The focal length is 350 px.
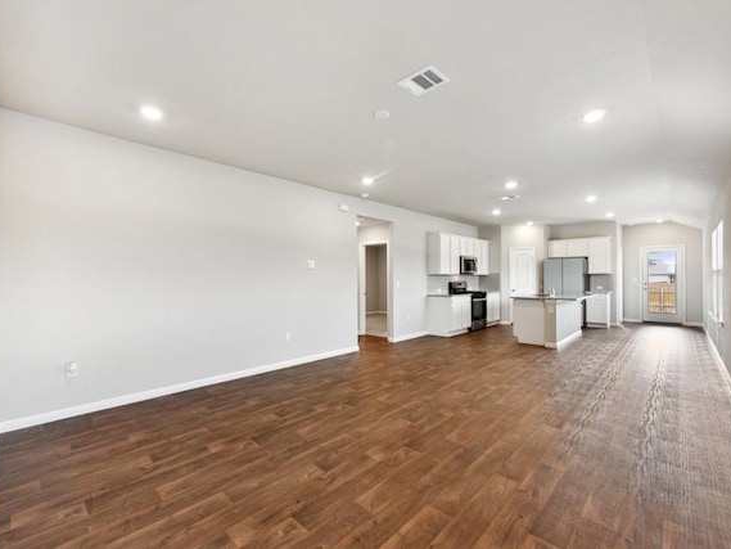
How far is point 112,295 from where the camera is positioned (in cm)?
360

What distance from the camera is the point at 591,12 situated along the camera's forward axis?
1771mm

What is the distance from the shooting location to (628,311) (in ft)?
31.1

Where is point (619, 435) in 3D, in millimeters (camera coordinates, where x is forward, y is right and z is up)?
(2765, 2081, -1311)

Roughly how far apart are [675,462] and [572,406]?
1024 mm

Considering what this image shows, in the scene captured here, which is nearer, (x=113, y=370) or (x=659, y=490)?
(x=659, y=490)

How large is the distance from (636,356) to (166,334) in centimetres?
676

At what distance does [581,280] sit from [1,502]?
10.1 meters

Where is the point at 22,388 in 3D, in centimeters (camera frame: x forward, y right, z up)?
(316, -297, -99)

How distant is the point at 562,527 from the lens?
5.79 ft

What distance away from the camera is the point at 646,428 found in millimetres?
2878

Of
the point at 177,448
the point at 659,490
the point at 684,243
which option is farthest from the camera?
the point at 684,243

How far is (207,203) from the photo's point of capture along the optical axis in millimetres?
4292

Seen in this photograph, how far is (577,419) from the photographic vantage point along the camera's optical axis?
3.08m

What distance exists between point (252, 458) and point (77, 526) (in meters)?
0.96

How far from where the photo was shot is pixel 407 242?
7.27m

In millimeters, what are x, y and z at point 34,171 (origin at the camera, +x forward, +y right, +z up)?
(3217, -2929, 912)

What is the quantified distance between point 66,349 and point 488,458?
3.81 meters

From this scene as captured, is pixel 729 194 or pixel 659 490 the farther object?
pixel 729 194

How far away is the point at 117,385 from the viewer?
363cm

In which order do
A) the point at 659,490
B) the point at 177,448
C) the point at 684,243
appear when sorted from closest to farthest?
the point at 659,490 → the point at 177,448 → the point at 684,243

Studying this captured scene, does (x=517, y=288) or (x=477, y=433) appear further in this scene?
(x=517, y=288)

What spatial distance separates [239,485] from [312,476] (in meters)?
0.46
